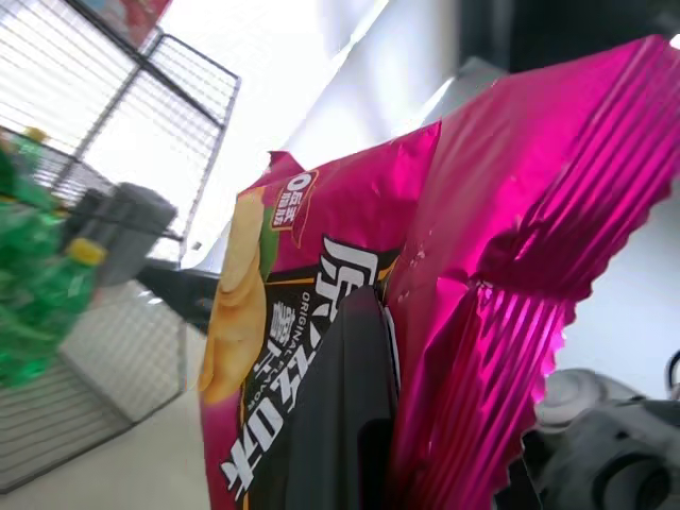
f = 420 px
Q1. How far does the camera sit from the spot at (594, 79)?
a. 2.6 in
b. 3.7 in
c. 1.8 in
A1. a

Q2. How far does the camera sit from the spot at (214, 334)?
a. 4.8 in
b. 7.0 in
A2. b

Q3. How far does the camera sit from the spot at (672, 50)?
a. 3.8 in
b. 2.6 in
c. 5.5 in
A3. b

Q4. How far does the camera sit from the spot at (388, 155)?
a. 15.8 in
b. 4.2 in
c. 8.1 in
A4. b

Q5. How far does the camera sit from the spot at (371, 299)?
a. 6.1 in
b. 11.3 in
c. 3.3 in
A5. c

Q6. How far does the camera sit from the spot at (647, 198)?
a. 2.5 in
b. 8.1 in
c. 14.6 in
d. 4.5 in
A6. a

